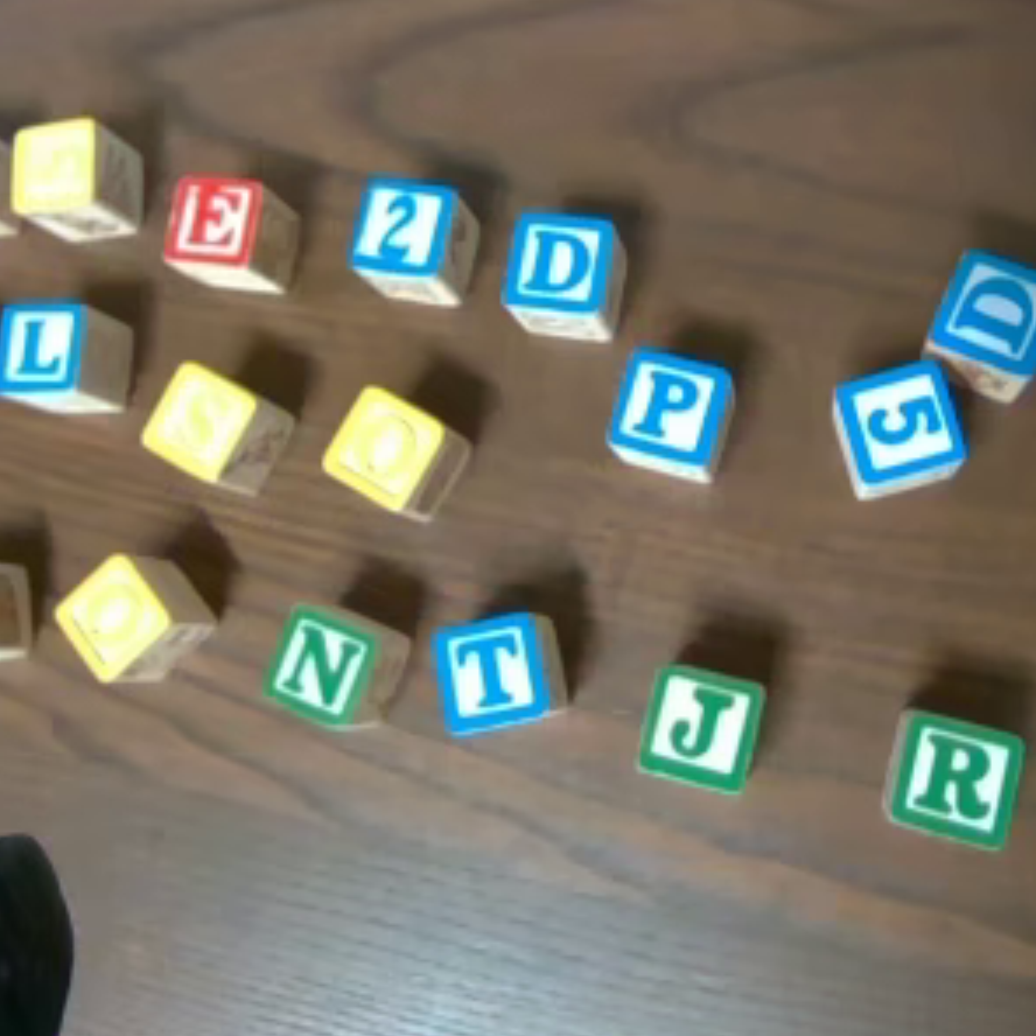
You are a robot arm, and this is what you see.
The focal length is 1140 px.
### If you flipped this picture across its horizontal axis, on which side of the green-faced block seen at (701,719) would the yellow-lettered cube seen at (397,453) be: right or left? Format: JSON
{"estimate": "left"}

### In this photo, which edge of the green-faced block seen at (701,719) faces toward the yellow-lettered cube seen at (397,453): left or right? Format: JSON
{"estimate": "left"}

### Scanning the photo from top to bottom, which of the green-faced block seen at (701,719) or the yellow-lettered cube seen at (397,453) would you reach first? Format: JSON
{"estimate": "the yellow-lettered cube"}

